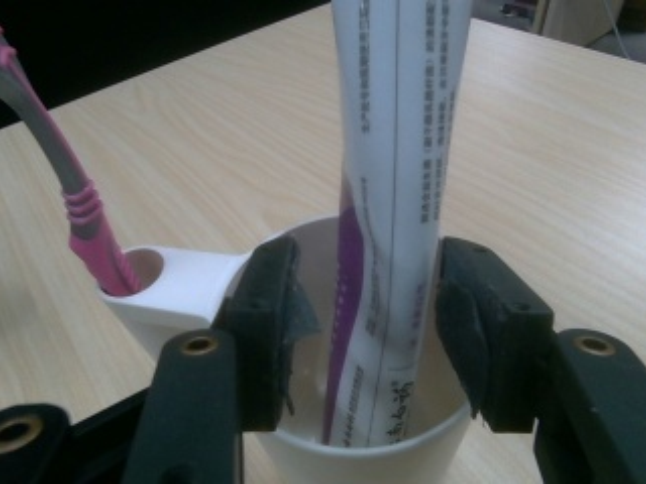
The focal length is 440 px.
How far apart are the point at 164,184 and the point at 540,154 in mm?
273

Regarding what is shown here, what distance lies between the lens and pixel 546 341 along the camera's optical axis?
7.1cm

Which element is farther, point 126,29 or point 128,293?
point 126,29

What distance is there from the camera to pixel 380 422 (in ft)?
0.422

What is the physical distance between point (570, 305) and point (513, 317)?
0.181m

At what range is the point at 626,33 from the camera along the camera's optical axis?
1.813m

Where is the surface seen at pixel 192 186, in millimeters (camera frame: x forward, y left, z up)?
(322, 95, 41)

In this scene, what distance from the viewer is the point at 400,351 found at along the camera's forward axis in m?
0.103

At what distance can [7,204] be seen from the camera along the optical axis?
33.0 centimetres

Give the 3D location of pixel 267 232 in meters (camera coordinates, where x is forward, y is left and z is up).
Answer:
(0.281, 0.035, 0.006)

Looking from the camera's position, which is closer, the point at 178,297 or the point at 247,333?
the point at 247,333

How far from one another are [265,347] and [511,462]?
0.493ft

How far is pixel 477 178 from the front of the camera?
0.297 meters

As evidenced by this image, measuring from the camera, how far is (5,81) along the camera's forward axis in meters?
0.087

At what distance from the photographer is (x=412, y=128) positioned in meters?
0.098

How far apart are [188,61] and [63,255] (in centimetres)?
27.5

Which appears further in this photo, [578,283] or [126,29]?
[126,29]

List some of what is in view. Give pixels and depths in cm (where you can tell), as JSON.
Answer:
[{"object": "toothbrush", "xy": [53, 152], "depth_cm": 9.9}, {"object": "white cup", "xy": [376, 446]}, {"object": "toothpaste tube", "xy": [396, 152], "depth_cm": 10.0}]
